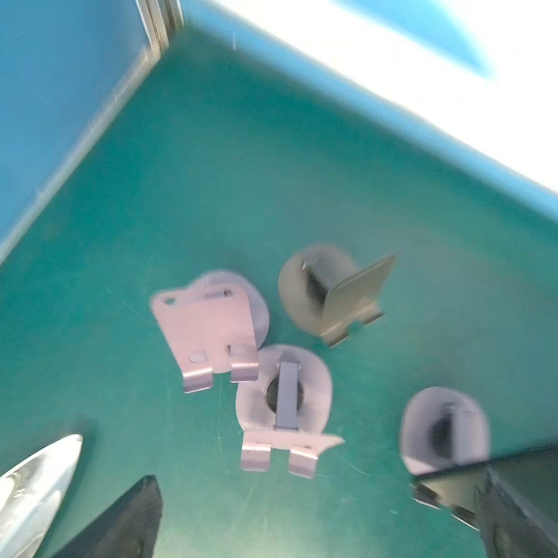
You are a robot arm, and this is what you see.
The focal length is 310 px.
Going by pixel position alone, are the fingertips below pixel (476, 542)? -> No.
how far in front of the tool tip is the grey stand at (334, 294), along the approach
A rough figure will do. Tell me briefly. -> 131 mm from the fingertips.
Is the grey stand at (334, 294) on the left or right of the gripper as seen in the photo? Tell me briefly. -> That's right.
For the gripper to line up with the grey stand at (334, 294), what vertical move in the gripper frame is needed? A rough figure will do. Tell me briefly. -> It's 1 mm up.
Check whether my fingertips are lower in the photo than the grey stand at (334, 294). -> Yes.
